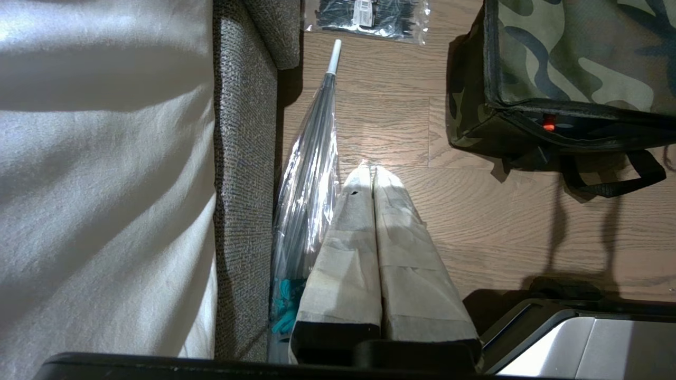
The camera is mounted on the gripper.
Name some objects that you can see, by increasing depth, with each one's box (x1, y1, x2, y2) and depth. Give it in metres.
1. white blanket: [0, 0, 216, 380], 0.159 m
2. gray fabric sofa: [213, 0, 300, 361], 0.368 m
3. camouflage bag: [447, 0, 676, 197], 0.445 m
4. clear plastic umbrella: [268, 40, 341, 363], 0.588 m

